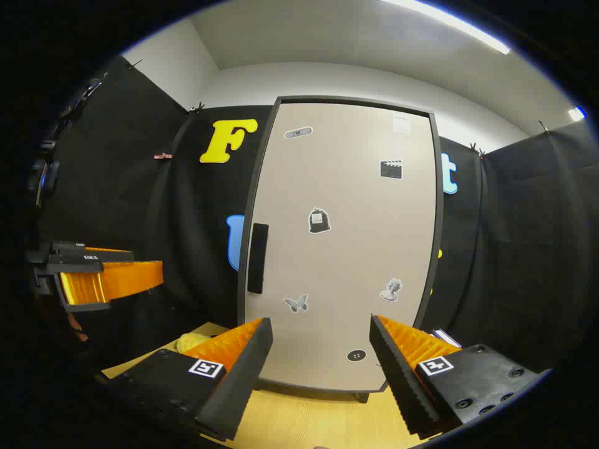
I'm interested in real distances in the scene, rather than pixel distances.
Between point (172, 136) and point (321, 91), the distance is 90.7 centimetres.
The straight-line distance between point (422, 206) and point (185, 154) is 110.2 centimetres.
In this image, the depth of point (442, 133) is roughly 87.7 centimetres.
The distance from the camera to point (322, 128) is 36.3 centimetres.
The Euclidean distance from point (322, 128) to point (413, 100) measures 115.0 centimetres.
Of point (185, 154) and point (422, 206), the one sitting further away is point (185, 154).
